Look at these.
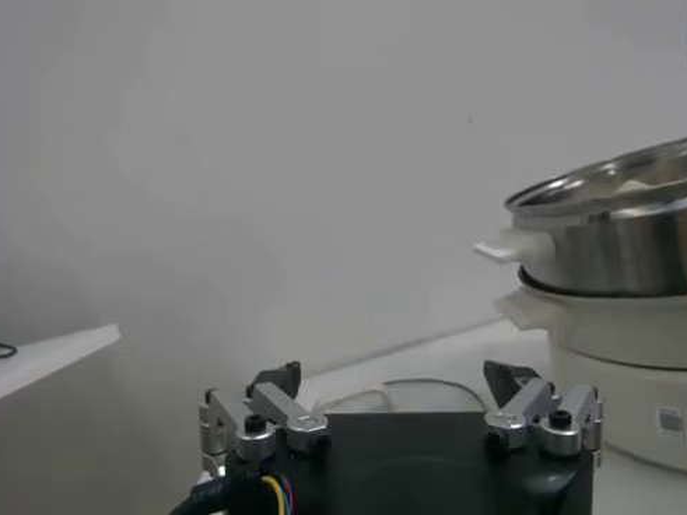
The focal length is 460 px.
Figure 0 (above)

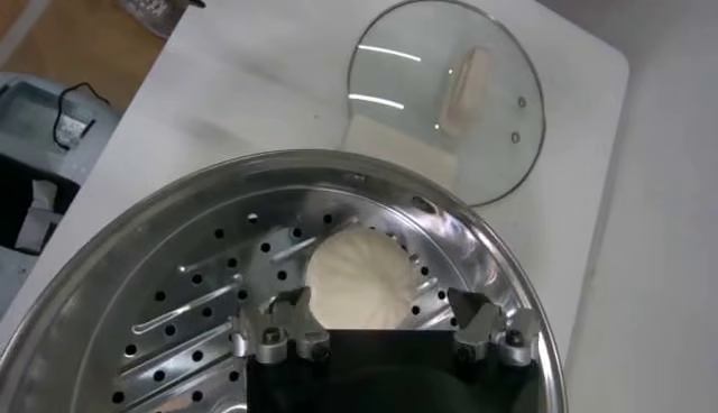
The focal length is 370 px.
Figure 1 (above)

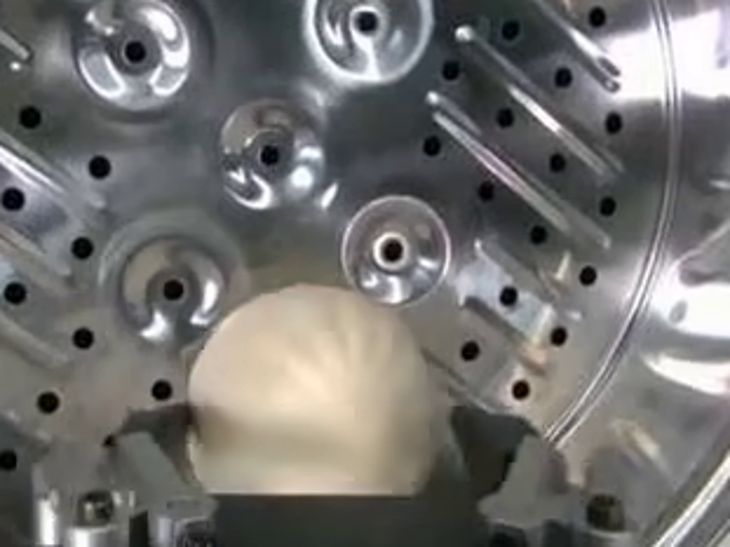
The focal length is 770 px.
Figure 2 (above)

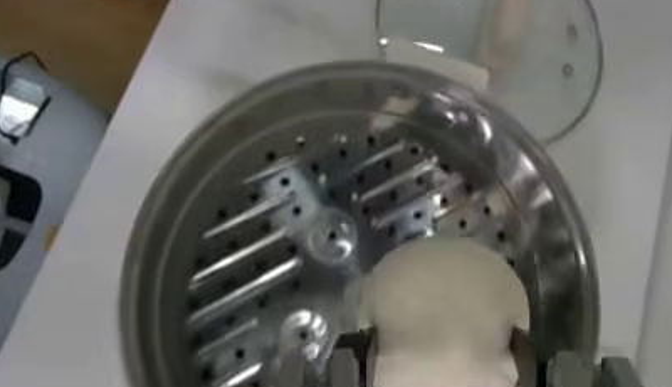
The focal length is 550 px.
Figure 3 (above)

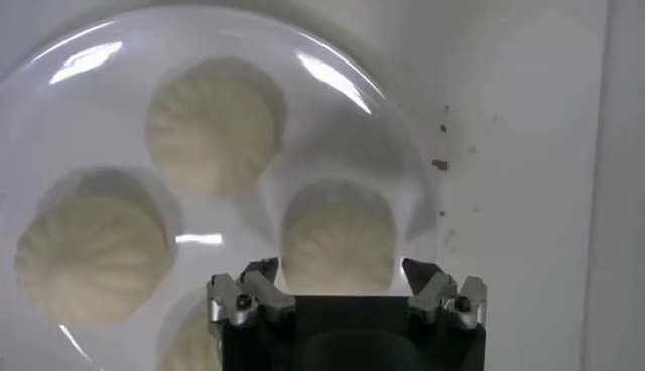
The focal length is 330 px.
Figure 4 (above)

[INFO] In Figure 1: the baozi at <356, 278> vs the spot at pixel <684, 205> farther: the spot at pixel <684, 205>
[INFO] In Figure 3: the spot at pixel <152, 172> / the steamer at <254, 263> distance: 8.1 inches
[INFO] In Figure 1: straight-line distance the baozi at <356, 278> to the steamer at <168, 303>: 4.9 inches
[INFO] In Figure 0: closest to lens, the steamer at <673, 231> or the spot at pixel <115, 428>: the steamer at <673, 231>
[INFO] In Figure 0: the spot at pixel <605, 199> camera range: 12.0 inches
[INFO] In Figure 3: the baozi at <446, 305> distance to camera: 9.1 inches
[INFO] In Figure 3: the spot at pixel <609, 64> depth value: 25.4 inches
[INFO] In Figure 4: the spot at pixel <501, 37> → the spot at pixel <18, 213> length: 15.4 inches
